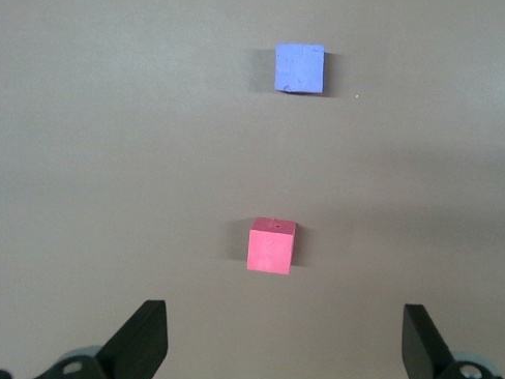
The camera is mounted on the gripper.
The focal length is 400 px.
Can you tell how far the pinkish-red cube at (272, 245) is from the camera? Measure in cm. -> About 55.4 cm.
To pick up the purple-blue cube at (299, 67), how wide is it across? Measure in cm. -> About 6.3 cm.
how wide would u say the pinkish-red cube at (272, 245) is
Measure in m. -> About 0.063 m.
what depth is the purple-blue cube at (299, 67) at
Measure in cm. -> About 51.0 cm.
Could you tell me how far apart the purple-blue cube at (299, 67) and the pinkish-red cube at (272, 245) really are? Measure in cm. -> About 24.1 cm.
